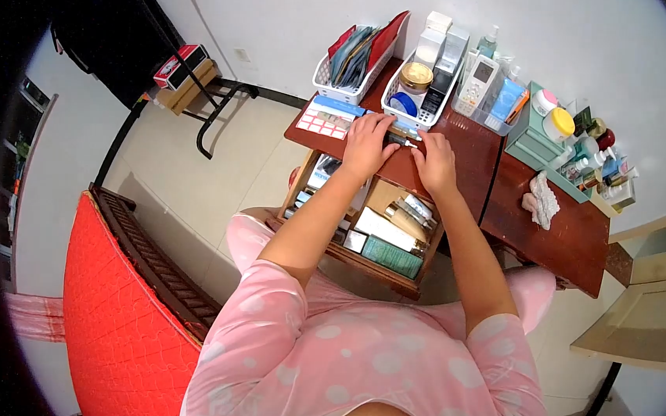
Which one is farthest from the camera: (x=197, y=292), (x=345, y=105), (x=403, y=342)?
(x=197, y=292)

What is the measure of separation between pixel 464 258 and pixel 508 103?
368 millimetres

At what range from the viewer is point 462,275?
1.167 feet

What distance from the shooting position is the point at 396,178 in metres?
0.477

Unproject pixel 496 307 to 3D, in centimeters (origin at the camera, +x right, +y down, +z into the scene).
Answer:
(26.0, 16.3, 29.7)

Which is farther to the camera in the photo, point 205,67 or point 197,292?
point 205,67

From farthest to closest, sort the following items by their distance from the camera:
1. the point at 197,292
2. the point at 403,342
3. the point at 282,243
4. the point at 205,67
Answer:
1. the point at 205,67
2. the point at 197,292
3. the point at 282,243
4. the point at 403,342

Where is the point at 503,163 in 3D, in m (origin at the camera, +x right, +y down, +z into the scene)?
(0.385, -0.107, 0.441)

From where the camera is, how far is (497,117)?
43.7cm

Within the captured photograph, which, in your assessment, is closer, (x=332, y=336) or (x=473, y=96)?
(x=332, y=336)

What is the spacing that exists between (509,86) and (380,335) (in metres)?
0.556

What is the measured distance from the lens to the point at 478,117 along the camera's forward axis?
0.471 m

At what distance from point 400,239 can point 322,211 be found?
0.756ft

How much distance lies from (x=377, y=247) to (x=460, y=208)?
0.711 ft

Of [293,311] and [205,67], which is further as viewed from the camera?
[205,67]

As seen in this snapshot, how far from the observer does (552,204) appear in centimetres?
39.1

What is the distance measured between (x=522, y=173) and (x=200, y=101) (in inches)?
62.72

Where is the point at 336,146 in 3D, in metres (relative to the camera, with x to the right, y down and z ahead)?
(0.007, -0.136, 0.518)

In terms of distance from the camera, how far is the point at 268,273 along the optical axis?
31.8 centimetres

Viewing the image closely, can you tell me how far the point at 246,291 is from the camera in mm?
291

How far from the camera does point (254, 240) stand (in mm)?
508

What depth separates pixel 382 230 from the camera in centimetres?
55.1

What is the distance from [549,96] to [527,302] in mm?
468
